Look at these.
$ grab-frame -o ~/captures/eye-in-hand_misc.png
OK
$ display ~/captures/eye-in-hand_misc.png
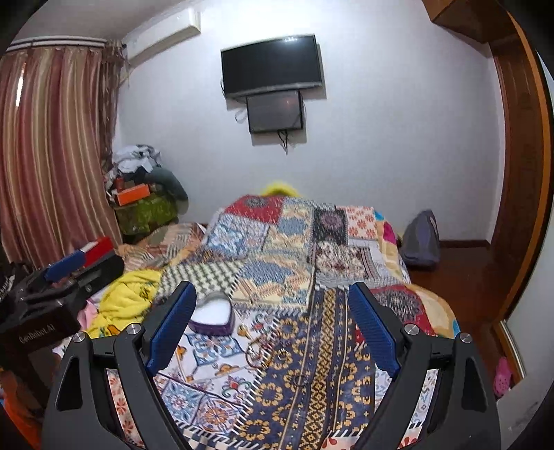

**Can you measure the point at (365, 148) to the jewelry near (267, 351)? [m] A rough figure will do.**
Close to 1.5m.

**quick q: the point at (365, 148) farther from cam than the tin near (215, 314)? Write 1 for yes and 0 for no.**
1

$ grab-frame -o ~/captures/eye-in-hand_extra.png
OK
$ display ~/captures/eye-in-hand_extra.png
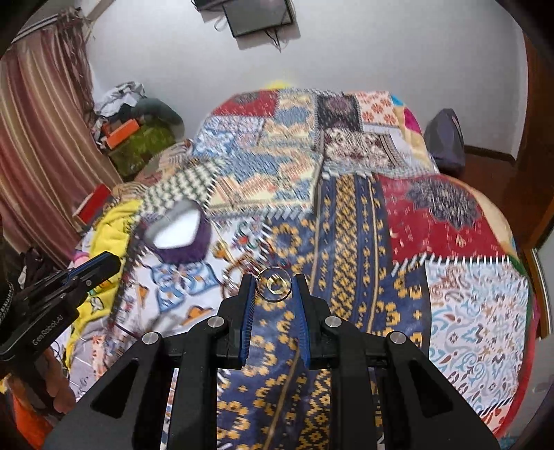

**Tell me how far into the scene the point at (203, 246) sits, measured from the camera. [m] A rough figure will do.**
The camera is 0.3m from the point at (203, 246).

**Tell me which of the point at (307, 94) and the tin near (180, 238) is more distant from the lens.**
The farther one is the point at (307, 94).

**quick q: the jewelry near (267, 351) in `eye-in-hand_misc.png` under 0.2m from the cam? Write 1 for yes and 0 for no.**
0

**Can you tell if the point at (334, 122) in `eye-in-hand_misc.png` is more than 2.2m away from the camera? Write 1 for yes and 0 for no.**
0

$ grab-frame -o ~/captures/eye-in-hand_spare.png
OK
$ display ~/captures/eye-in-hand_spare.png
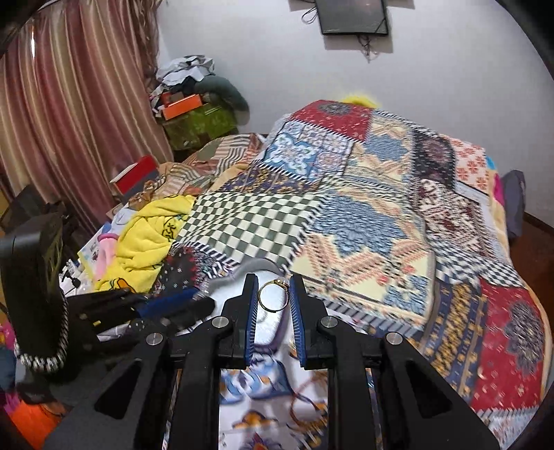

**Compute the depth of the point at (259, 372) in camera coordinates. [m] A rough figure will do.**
Depth: 0.2m.

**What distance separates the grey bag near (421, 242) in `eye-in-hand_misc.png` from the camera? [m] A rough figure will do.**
Maybe 1.2m.

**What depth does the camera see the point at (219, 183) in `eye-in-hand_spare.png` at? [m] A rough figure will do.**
Roughly 0.6m from the viewpoint.

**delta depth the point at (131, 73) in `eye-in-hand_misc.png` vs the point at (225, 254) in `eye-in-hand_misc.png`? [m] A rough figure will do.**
Roughly 0.7m farther from the camera.

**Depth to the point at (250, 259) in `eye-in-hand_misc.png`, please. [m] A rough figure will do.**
It's roughly 0.6m from the lens.

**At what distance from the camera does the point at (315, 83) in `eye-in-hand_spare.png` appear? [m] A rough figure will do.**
The camera is 1.1m from the point at (315, 83) in `eye-in-hand_spare.png`.

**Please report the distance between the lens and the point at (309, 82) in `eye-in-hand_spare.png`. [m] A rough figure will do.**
Approximately 1.2m.

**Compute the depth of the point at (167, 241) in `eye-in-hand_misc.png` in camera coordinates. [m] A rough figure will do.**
The camera is 1.2m from the point at (167, 241) in `eye-in-hand_misc.png`.

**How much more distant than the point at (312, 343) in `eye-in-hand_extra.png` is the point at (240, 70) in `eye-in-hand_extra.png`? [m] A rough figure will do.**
1.1m, approximately.

